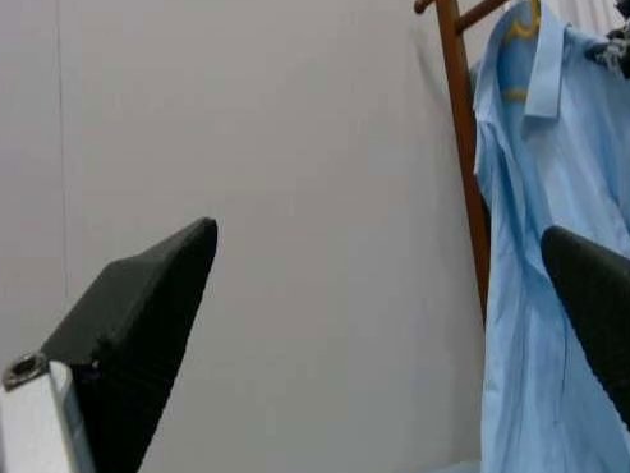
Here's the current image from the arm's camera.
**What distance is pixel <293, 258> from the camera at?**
69.3 centimetres

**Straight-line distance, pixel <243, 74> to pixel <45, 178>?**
30.5 centimetres

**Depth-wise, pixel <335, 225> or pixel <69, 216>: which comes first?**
pixel <69, 216>

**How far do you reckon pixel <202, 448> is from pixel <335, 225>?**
34.6 centimetres

